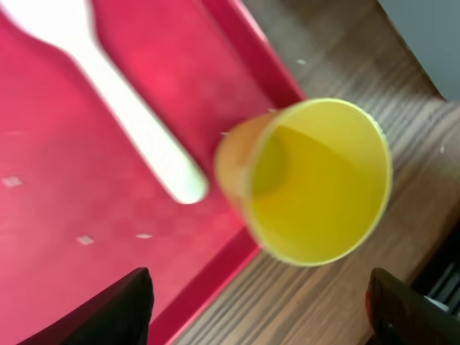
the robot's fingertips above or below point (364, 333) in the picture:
above
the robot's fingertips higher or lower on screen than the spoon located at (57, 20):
lower
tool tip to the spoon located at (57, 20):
6 in
